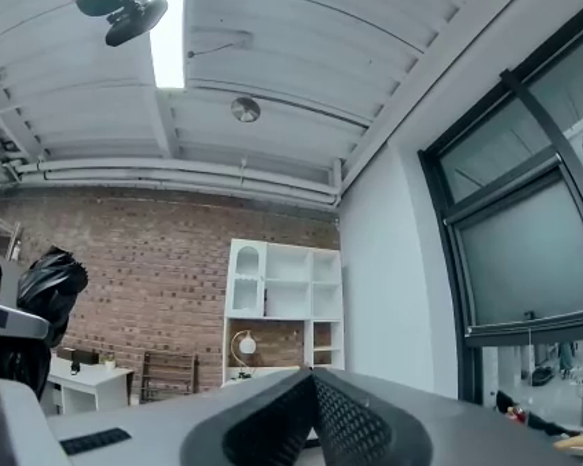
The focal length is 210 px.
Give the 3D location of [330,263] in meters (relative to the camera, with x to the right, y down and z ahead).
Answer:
(0.380, 0.289, 1.967)

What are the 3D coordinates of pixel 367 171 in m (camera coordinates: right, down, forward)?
(0.674, -0.578, 1.806)

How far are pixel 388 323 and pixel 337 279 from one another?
0.627 m

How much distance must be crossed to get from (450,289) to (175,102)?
237.5cm

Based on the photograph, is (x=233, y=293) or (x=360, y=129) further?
(x=360, y=129)

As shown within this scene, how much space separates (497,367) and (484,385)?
15.8 centimetres

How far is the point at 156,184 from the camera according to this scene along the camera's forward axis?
6.347ft

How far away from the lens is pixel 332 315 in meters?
1.763

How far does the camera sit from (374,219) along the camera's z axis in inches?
62.60

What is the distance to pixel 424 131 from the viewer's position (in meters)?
1.243

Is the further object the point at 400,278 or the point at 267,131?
the point at 267,131

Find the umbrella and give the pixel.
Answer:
(51, 281)

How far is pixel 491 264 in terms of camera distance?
0.815m

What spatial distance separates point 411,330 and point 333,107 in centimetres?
167.5

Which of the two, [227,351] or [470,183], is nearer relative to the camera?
[470,183]

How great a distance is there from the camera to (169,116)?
158.5cm

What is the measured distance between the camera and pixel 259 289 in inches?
60.09

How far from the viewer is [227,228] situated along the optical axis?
198.7 cm
